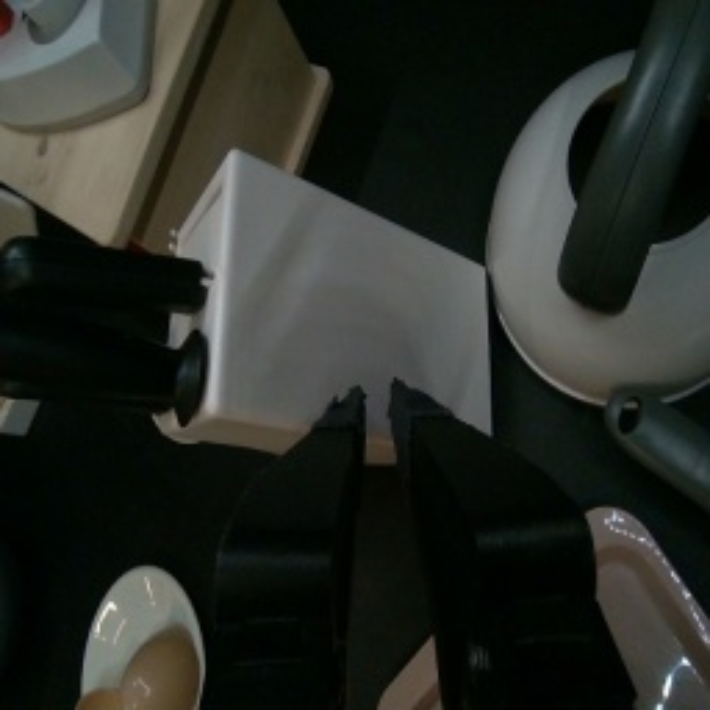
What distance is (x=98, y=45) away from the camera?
0.671 feet

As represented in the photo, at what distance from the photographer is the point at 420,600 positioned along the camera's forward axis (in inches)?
8.64

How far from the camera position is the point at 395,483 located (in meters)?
0.237
